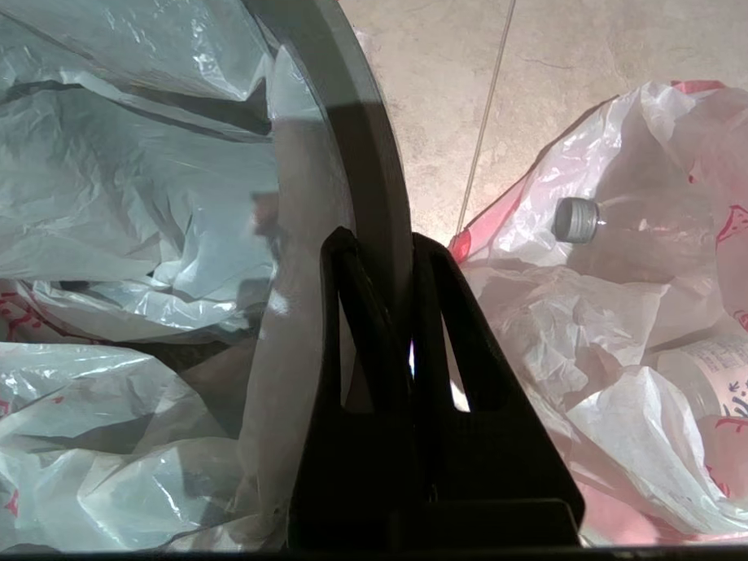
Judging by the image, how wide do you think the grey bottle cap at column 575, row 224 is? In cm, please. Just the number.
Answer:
2.4
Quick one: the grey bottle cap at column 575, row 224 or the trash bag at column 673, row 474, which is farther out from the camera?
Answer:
grey bottle cap
